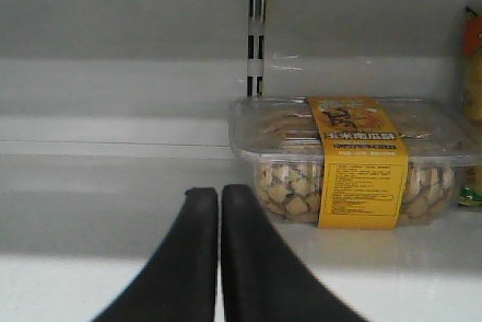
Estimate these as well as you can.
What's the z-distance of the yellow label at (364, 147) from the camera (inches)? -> That's 18.9 inches.
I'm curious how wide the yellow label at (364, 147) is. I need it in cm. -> About 7.0 centimetres across.
